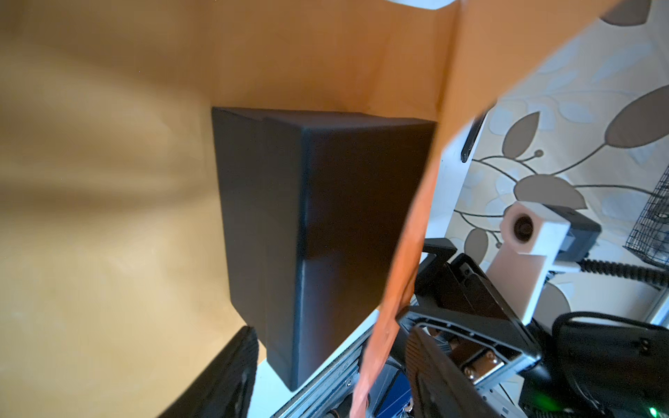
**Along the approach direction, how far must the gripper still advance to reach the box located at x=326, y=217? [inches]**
0.9 in ahead.

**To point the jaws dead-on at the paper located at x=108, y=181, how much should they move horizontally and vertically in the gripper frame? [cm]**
You'd move 9.5 cm left and 5.3 cm up.

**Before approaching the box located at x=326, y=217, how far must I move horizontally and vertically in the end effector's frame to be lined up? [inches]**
You'd move 0.1 in left and 1.6 in up.

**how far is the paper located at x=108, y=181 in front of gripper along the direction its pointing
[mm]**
Around 30 mm to go.

